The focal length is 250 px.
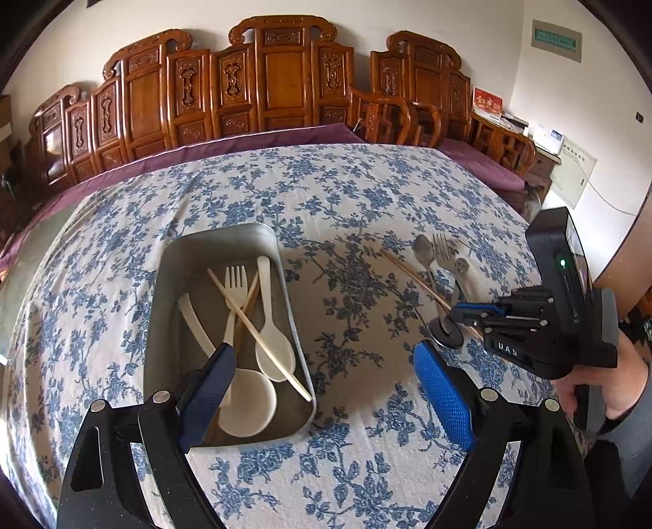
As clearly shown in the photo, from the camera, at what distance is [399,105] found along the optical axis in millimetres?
661

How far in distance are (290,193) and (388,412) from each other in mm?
350

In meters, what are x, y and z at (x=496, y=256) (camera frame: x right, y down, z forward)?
(0.270, -0.032, 0.328)

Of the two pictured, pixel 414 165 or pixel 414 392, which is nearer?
pixel 414 392

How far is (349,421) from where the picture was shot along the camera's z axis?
0.584 feet

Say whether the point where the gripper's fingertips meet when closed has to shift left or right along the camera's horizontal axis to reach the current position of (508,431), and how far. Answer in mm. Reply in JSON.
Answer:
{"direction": "right", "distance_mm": 56}

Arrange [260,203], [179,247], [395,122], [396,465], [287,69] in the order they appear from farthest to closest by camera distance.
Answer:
1. [287,69]
2. [395,122]
3. [260,203]
4. [179,247]
5. [396,465]

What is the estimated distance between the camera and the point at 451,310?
24.2 cm

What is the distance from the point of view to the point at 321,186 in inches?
16.58

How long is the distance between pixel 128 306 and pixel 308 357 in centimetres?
22.4

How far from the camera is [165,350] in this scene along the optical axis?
18.0cm

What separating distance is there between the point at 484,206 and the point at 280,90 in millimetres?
1042

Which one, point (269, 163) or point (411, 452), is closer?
point (411, 452)

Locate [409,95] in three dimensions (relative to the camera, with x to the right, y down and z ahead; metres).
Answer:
(0.464, -1.002, 1.058)

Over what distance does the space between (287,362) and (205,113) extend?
3.976 feet

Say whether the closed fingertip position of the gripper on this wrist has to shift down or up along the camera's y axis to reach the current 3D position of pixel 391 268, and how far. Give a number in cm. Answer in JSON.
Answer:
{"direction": "up", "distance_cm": 4.5}

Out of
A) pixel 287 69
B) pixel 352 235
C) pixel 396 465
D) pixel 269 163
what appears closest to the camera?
pixel 396 465

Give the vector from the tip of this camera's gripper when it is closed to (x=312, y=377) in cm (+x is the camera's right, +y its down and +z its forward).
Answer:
(-1.1, 5.2, 7.3)

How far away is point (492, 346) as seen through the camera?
160mm

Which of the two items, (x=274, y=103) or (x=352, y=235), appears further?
(x=274, y=103)

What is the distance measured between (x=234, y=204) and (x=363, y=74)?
1.178 meters

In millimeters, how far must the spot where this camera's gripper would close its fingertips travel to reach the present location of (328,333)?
105

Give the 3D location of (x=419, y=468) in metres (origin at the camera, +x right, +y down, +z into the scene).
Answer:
(0.076, 0.155, 0.148)

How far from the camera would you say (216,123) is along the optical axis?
93.6 cm

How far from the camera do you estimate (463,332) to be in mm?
237

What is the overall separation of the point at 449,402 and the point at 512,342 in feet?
0.375

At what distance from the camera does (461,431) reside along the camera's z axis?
62mm
